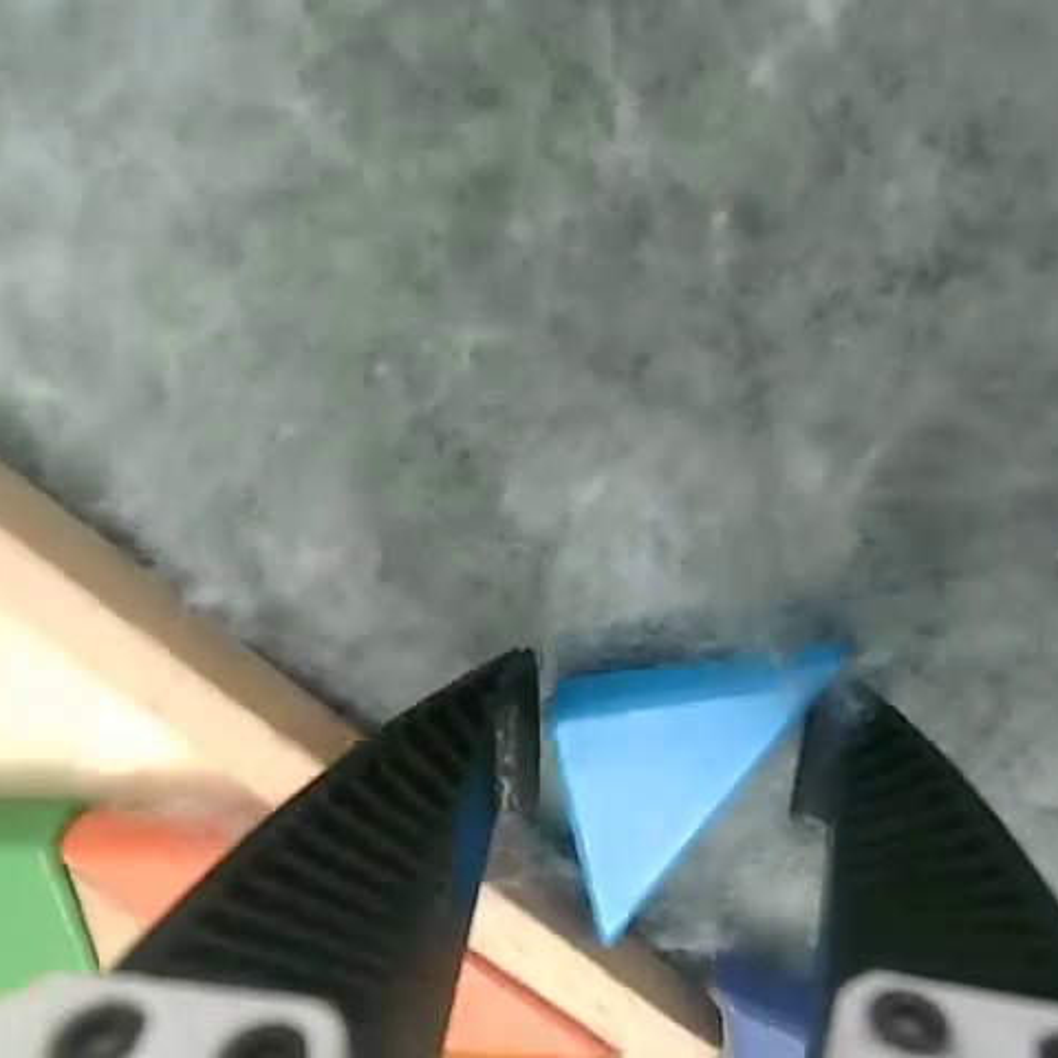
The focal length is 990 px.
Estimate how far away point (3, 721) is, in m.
0.129
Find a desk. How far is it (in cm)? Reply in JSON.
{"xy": [770, 289], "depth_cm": 10.2}
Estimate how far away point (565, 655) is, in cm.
12.2
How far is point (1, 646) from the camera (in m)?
0.123
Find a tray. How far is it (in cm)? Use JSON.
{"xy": [133, 591], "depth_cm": 11.7}
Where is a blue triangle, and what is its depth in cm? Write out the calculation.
Position in the image: (660, 761)
Opposite edges: (585, 675), (728, 798)
Size in pixels = sqrt((728 - 585)^2 + (798 - 675)^2) = 189 px
True size ≈ 2.3 cm
Depth = focal length * true size / size in pixels = 990 * 2.3 / 189 = 12.0 cm
